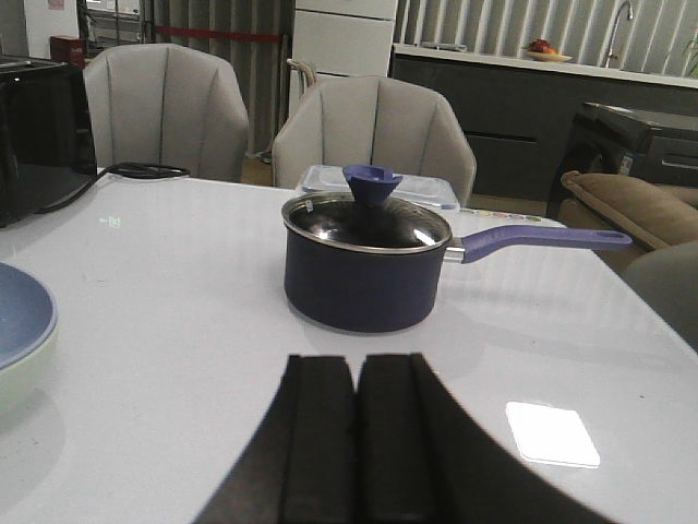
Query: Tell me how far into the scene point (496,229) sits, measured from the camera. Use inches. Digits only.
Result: 21.7
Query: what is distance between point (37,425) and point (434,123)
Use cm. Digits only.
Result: 114.9
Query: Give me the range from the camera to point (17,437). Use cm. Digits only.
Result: 34.8
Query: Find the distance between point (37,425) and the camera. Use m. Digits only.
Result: 0.360
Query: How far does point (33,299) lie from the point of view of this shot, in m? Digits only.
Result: 0.395
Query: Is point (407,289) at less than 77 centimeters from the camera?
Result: Yes.
